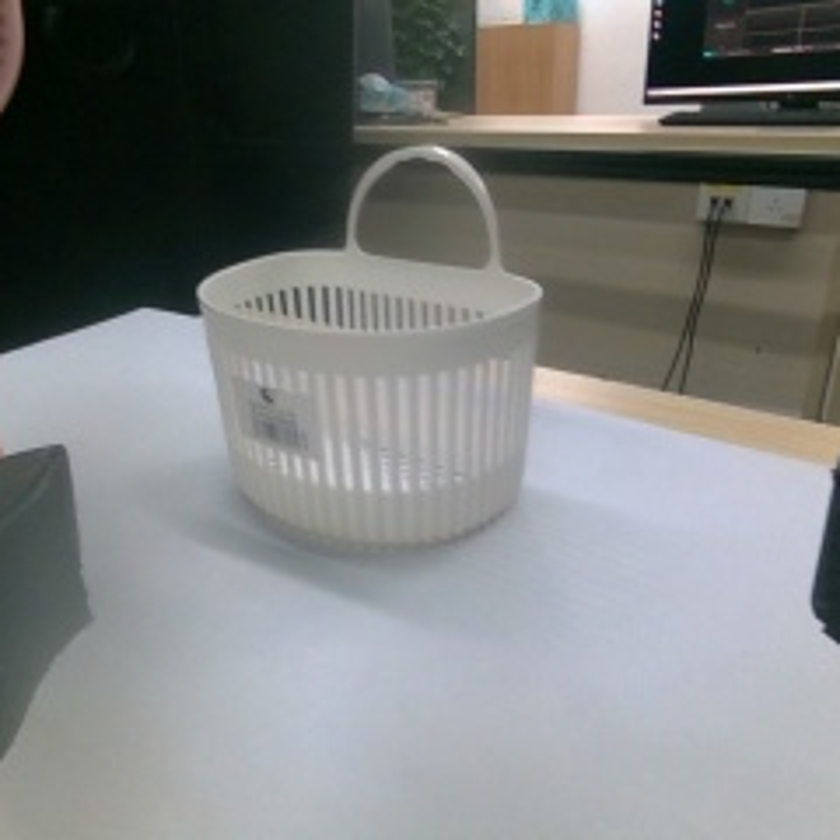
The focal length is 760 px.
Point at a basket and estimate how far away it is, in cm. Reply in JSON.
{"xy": [369, 348], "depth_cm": 28.3}
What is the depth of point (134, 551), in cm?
33.4
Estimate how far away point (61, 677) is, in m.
0.265
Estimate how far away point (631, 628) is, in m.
0.276
